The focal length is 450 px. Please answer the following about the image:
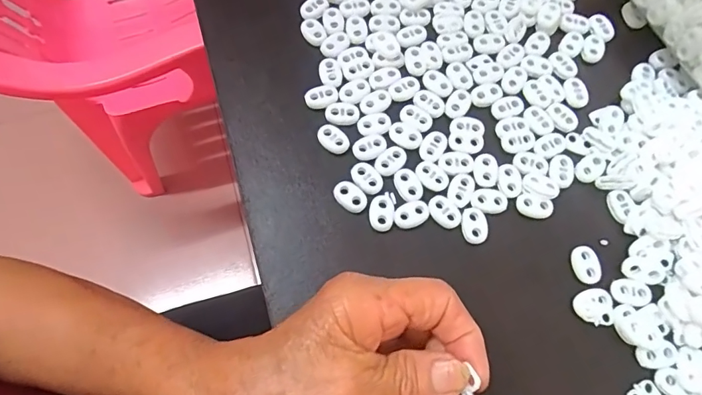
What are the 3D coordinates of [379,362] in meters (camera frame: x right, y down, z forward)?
(0.012, 0.067, 0.185)

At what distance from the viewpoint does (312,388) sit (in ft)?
0.565

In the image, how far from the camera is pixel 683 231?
26.9 cm

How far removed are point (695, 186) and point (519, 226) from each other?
0.105 metres

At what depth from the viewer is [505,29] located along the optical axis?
32.7 centimetres

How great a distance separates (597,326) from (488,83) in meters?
0.168

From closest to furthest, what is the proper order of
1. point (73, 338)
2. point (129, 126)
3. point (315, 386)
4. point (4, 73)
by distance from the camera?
point (315, 386) < point (73, 338) < point (4, 73) < point (129, 126)

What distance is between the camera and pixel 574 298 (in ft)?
0.874

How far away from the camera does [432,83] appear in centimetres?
31.1

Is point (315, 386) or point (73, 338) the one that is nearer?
point (315, 386)

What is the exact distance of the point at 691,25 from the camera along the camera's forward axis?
28.8 centimetres

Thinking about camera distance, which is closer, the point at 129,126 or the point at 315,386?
the point at 315,386

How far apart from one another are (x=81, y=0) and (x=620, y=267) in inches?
41.10

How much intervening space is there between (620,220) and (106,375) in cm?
30.1

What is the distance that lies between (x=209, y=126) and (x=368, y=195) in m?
0.935

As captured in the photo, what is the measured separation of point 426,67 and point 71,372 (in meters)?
0.276

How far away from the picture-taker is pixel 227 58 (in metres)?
0.317

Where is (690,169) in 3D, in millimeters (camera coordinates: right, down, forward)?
(207, -17, 276)

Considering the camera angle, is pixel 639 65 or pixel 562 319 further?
pixel 639 65

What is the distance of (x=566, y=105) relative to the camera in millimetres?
310

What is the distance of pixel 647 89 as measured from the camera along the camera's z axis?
1.004ft

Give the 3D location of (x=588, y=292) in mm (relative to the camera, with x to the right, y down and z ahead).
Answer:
(139, 56, 266)

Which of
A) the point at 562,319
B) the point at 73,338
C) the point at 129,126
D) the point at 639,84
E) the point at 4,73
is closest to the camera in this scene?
the point at 73,338
